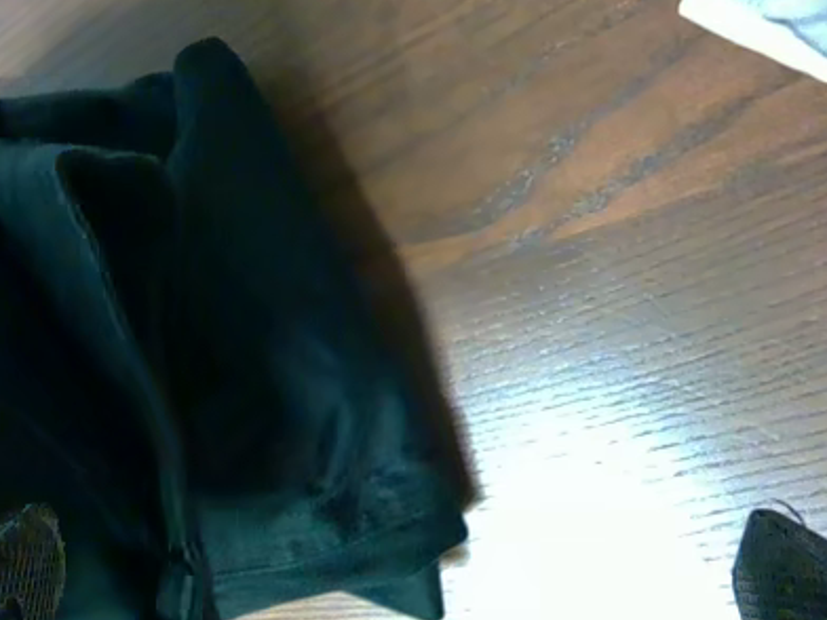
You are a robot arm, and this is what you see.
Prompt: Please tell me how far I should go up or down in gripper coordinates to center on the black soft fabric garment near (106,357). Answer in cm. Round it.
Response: down by 3

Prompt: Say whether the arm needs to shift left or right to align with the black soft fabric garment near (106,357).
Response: left

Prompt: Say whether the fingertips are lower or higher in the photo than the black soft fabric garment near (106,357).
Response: lower

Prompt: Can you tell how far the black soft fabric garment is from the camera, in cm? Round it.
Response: 21

